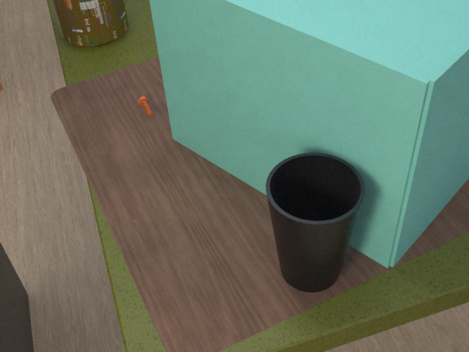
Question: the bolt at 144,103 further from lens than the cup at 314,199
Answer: yes

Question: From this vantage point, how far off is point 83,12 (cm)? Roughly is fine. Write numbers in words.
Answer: seventy-three centimetres

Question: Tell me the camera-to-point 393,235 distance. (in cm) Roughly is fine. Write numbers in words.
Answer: forty-eight centimetres

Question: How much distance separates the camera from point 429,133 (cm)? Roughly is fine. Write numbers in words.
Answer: forty-one centimetres

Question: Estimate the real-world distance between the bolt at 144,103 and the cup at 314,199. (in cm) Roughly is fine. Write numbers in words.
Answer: twenty-six centimetres

